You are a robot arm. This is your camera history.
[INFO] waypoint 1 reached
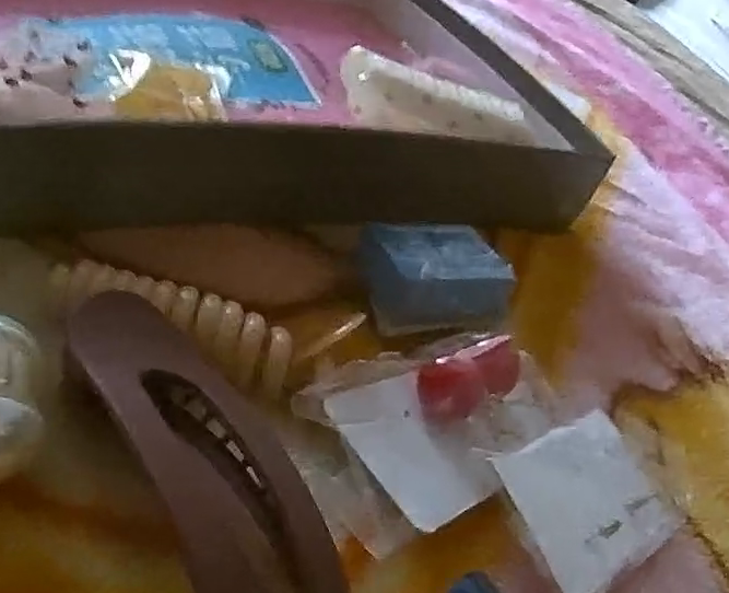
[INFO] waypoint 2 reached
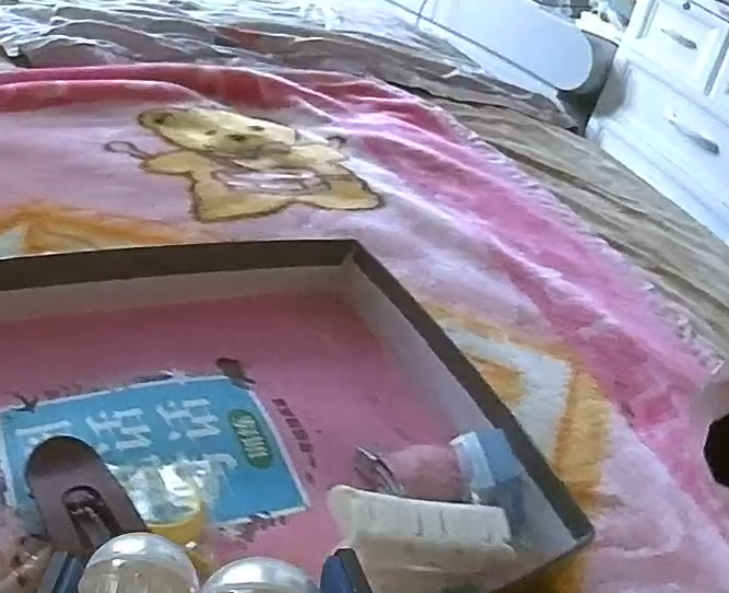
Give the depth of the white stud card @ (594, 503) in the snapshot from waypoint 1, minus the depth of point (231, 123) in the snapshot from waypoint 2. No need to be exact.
-44 centimeters
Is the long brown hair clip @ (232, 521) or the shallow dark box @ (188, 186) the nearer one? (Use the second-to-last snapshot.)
the long brown hair clip
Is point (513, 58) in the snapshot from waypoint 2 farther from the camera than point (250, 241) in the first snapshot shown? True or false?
true
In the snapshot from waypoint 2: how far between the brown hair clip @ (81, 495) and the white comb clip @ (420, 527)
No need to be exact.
12 centimeters
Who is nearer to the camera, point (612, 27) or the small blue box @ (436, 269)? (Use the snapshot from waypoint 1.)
the small blue box @ (436, 269)
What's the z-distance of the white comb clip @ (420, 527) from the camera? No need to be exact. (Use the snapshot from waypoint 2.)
24 centimeters
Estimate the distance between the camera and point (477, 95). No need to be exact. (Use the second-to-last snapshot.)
26 centimeters
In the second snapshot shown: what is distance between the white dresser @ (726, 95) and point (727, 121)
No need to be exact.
6 centimeters
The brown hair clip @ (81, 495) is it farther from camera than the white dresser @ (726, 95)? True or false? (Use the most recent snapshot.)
false
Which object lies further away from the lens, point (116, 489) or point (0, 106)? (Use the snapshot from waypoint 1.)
point (0, 106)
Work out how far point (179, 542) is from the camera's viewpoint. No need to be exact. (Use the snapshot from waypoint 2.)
23 centimeters
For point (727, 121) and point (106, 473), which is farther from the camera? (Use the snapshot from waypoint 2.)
point (727, 121)
